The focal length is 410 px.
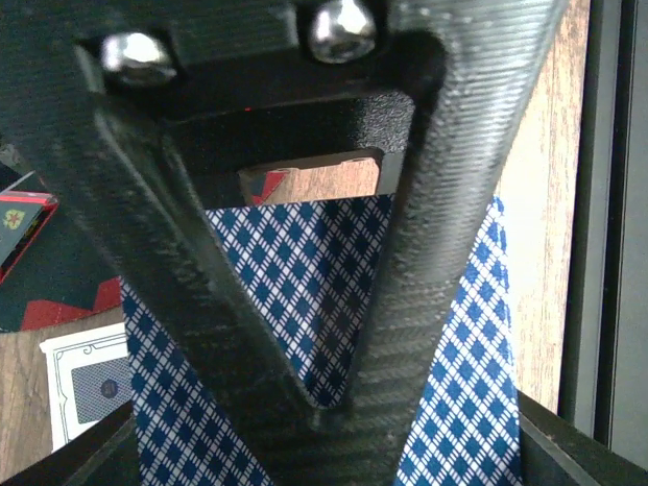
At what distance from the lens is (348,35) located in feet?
0.14

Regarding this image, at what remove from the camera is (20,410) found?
0.771ft

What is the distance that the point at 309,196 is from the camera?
237 mm

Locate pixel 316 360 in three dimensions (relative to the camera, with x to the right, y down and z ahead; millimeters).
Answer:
(-1, 22, 76)

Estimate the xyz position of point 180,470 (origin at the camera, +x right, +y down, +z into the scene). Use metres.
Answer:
(-0.022, 0.034, 0.060)

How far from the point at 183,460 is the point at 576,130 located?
254mm

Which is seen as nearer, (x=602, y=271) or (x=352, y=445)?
(x=352, y=445)

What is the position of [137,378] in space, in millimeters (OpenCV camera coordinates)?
(-33, 24, 71)

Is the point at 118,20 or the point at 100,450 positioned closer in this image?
the point at 118,20

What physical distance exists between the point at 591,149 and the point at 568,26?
0.08 meters

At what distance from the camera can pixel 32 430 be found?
0.23m

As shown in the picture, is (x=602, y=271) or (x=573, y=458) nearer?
(x=573, y=458)

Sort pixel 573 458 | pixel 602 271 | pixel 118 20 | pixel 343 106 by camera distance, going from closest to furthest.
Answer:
pixel 118 20 → pixel 573 458 → pixel 343 106 → pixel 602 271

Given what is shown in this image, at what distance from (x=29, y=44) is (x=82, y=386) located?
22.1cm

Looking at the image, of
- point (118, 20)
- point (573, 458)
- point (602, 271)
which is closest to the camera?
point (118, 20)

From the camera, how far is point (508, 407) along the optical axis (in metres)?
0.07

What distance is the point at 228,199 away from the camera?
0.10 m

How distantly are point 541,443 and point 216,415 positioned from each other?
0.06 metres

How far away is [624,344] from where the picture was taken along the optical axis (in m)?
0.21

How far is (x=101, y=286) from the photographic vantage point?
0.783ft

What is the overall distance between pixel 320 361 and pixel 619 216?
22.0 centimetres

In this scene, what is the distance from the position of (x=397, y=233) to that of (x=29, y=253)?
0.27 metres

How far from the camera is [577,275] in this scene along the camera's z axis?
22.0cm
